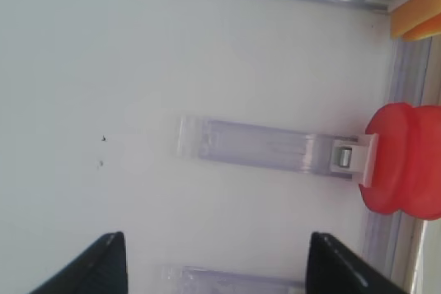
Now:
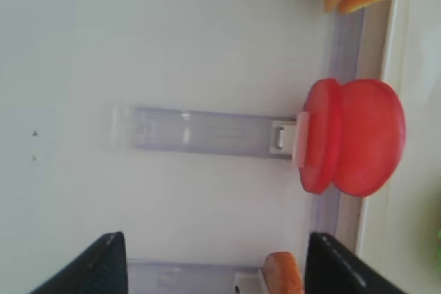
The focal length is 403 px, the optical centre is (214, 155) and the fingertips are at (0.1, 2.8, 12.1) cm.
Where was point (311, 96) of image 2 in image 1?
[379, 119]
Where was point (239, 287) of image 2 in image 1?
out of view
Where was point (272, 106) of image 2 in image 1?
[333, 126]
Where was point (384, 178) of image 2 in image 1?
out of view
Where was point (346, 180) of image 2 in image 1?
[413, 203]
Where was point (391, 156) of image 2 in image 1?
out of view
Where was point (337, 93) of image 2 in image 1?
[411, 117]
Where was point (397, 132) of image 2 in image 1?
out of view
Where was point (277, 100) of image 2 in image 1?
[338, 121]
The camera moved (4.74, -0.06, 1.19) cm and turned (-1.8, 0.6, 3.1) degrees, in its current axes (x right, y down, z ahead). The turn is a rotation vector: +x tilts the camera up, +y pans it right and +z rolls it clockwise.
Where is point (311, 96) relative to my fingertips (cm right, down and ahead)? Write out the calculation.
Same point in image 1: (379, 119)
Lens distortion: small
With the camera's turn undone = (379, 119) rotated by (1.8, -0.6, -3.1) degrees = (372, 98)
Shift in x = 372 − 311 = 61 px
Pixels from centre = 372 − 214 = 158 px
Depth = (focal length × move right − pixels from centre × move ahead) ÷ shift = (403 × 4.74 − 158 × 1.19) ÷ 61 = (1910.22 − 188.02) ÷ 61 = 1722.2 ÷ 61 = 28.2 cm
Right of the camera = (x − centre x) × depth ÷ focal length = (311 − 214) × 28.2 ÷ 403 = 6.8 cm
Down from the camera = (y − centre y) × depth ÷ focal length = (96 − 155) × 28.2 ÷ 403 = -4.1 cm
Offset = (right, down, depth) − fingertips = (6.8, -4.1, 28.2) − (0.1, 2.8, 12.1) = (6.7, -6.9, 16.1) cm
Would the fingertips close on that exact spot? no
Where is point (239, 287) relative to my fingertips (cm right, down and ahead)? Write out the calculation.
Same point in image 1: out of view, so can't triangulate
Depth by eye ≈ 31.5 cm
Right of the camera = (x − centre x) × depth ÷ focal length = (239 − 214) × 31.5 ÷ 403 = 2.0 cm
Down from the camera = (y − centre y) × depth ÷ focal length = (287 − 155) × 31.5 ÷ 403 = 10.3 cm
Offset = (right, down, depth) − fingertips = (2.0, 10.3, 31.5) − (0.1, 2.8, 12.1) = (1.9, 7.5, 19.4) cm
Would the fingertips close on that exact spot? no
